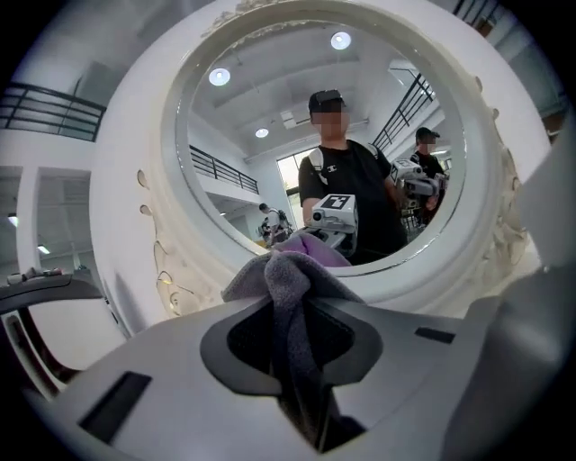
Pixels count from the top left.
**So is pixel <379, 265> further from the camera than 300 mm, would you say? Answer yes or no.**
no

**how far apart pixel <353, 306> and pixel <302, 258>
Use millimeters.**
Approximately 48 mm.

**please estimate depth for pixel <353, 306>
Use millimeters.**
Estimated at 73 mm.

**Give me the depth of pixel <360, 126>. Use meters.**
Its depth is about 4.459 m.

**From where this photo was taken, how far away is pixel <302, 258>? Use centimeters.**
Pixel <302, 258> sits about 10.0 cm away.

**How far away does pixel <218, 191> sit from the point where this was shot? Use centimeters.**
358.1 cm or so.

